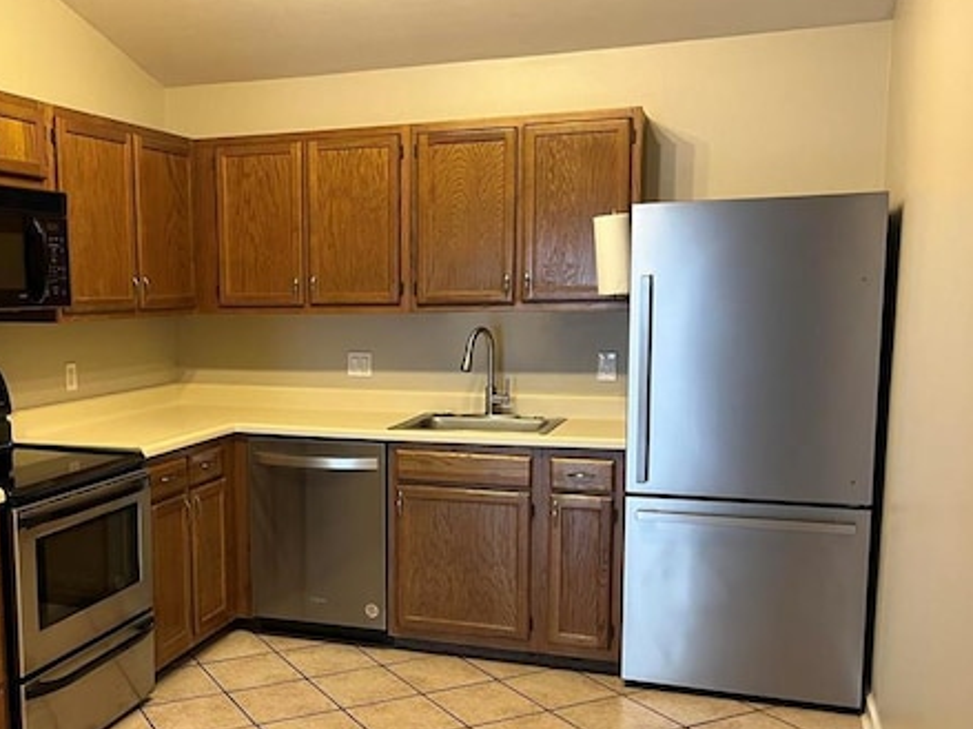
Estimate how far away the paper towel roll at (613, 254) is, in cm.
370.7
